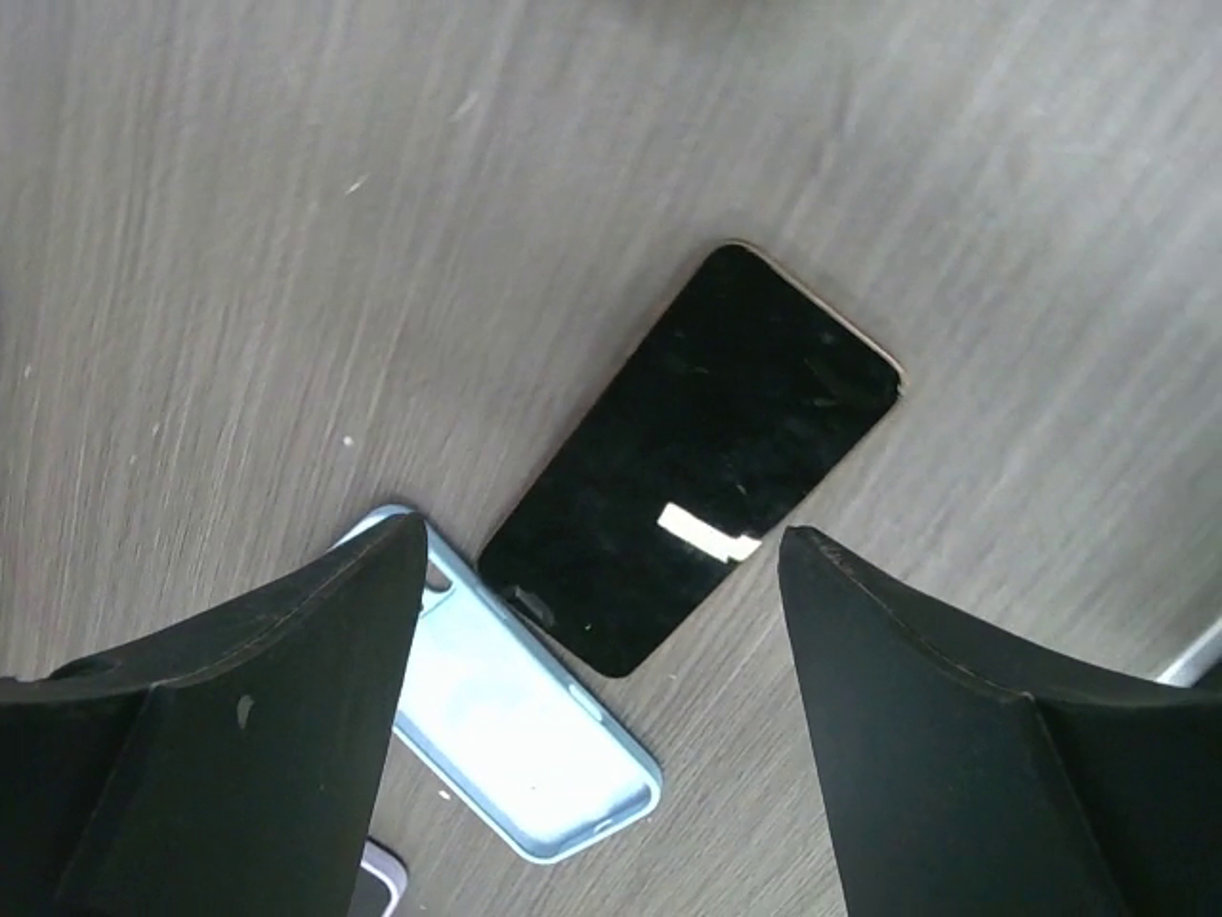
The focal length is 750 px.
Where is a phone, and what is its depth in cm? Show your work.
Location: (753, 386)
Endpoints: (598, 401), (765, 532)
Size in the image = √((765 − 598)² + (532 − 401)²) = 212 px
True size ≈ 7.3 cm
Distance from the camera = focal length × true size ÷ size in the image = 750 × 7.3 ÷ 212 = 25.8 cm
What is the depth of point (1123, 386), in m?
0.222
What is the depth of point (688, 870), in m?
0.325
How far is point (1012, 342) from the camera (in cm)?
22.5
